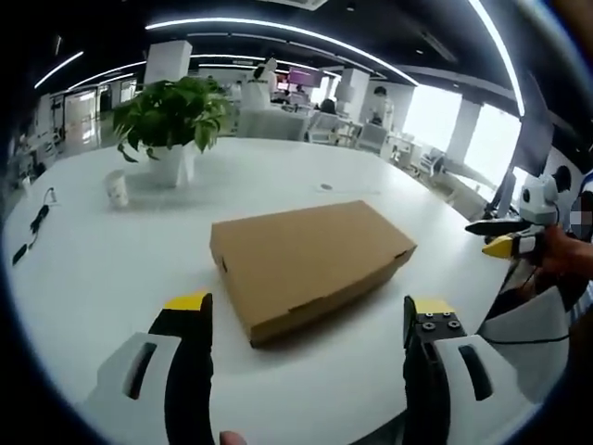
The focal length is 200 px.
**the depth at the potted green plant at (171, 120)?**
33.7 cm

**For this image, determine the depth of the point at (429, 120).**
410.0 cm

**So is the shut brown cardboard shoe box at (310, 265) further from the camera than 60 cm, would you say? Yes or no?**
no

